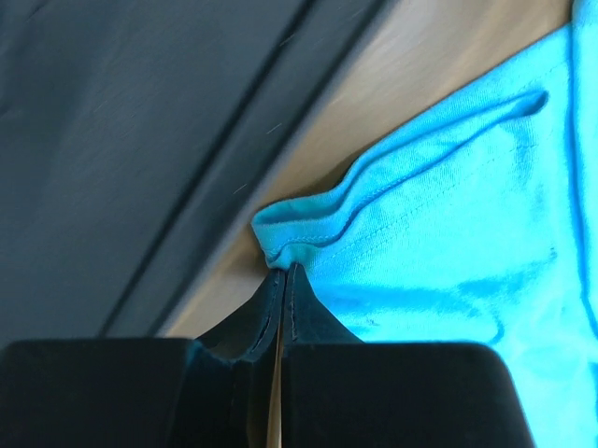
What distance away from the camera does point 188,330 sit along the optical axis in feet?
0.520

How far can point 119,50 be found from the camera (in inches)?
4.33

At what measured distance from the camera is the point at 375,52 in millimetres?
119

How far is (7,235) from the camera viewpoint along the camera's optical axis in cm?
13.0

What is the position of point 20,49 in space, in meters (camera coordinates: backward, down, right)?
(-0.107, -0.052, -0.082)

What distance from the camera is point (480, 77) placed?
127 millimetres

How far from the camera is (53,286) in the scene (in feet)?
0.460

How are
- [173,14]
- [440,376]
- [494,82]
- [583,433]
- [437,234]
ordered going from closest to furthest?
[440,376] < [173,14] < [494,82] < [437,234] < [583,433]

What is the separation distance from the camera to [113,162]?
12.4 centimetres

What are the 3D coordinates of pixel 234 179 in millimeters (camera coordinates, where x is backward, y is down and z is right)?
(-132, -17, -23)

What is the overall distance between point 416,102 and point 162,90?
0.278 feet

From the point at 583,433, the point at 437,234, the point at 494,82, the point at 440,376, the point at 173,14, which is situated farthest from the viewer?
the point at 583,433

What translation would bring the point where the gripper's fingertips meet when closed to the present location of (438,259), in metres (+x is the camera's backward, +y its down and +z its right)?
(-0.006, -0.005, 0.063)

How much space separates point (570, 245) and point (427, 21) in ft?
0.391

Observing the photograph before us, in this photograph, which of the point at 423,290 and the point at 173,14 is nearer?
the point at 173,14

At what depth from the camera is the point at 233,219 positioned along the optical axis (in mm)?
138

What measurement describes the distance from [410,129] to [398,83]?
1.7 centimetres

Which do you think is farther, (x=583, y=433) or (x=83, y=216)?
(x=583, y=433)

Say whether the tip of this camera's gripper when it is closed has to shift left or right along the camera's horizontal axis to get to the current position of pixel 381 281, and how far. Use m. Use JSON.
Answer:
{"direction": "right", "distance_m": 0.039}

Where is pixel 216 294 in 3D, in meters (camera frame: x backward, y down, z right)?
(-0.152, 0.028, -0.035)

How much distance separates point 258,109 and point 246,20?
0.087 feet

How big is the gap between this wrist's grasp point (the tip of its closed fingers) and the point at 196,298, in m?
0.039

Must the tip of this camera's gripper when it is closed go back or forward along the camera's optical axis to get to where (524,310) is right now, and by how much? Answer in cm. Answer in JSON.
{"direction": "forward", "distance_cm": 2.0}

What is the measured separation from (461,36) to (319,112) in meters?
0.052

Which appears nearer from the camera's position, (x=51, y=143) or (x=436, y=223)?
(x=51, y=143)

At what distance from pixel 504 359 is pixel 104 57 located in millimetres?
214

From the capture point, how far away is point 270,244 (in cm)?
14.1
